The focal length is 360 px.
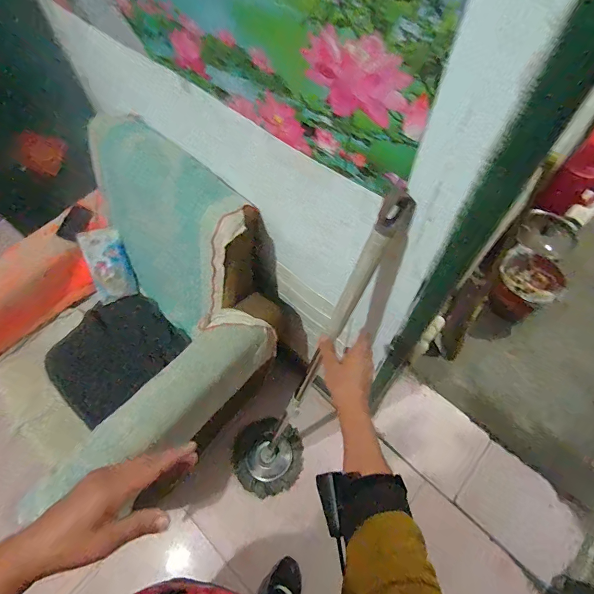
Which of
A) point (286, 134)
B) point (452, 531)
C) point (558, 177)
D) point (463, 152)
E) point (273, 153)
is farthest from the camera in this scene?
point (558, 177)

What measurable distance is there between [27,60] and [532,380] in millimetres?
1707

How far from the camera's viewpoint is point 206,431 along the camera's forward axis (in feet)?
3.983

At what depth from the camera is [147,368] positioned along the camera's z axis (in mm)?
1080

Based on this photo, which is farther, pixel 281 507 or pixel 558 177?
pixel 558 177

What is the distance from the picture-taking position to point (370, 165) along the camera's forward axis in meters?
0.467

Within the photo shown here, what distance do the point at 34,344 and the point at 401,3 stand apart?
118.5cm

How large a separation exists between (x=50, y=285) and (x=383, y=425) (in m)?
1.135

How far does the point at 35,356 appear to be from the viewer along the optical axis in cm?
105.3

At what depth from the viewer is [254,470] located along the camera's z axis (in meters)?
1.190

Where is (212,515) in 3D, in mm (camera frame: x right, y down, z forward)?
(-264, 685, 1142)

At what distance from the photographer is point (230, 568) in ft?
3.519

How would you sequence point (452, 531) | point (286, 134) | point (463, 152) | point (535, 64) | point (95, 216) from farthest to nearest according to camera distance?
point (452, 531) > point (95, 216) > point (286, 134) > point (463, 152) > point (535, 64)

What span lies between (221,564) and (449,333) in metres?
1.071

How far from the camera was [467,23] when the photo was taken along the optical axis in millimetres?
298

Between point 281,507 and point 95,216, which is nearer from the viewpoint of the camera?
point 95,216

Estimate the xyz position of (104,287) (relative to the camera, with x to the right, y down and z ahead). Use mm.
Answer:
(-565, -28, 1069)

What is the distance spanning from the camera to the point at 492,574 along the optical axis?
1.031 m

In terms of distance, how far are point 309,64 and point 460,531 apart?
128.5cm

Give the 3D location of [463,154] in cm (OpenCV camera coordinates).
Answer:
(17.2, -14.7, 37.5)

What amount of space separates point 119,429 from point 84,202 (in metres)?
0.636

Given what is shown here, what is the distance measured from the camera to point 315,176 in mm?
783

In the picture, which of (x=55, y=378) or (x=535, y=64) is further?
(x=55, y=378)
